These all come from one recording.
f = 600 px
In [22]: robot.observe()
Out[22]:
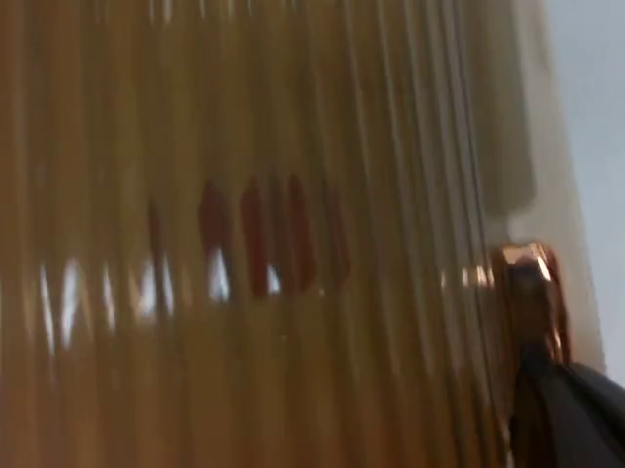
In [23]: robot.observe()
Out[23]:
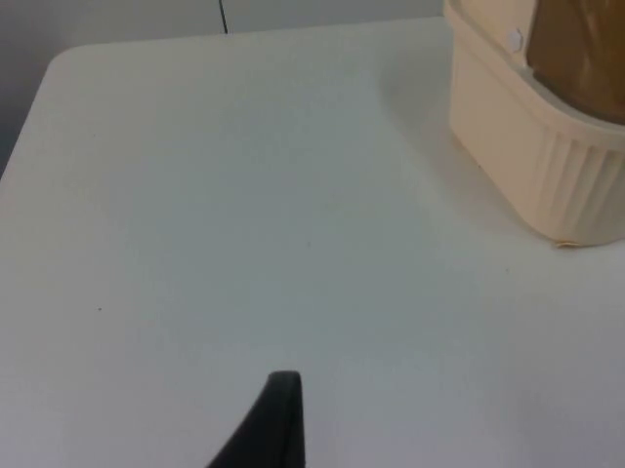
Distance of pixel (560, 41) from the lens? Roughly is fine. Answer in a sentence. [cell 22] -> Pixel (560, 41) sits about 28 cm away.
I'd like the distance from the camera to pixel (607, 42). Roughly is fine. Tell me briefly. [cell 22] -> Depth: 27 cm.
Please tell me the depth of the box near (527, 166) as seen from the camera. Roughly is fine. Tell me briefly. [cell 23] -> About 48 cm.
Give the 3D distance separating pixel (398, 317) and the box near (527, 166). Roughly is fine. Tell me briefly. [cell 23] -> Roughly 16 cm.
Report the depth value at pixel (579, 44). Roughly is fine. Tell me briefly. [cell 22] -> Depth: 27 cm.
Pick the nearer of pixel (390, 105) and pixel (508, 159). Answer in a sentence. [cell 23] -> Pixel (508, 159) is closer.
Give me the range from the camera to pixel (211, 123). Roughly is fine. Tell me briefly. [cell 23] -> Estimated at 64 cm.
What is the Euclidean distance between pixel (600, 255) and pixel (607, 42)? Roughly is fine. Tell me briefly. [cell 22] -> 10 cm or so.
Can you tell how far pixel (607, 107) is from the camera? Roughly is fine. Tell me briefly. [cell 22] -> 27 cm, roughly.
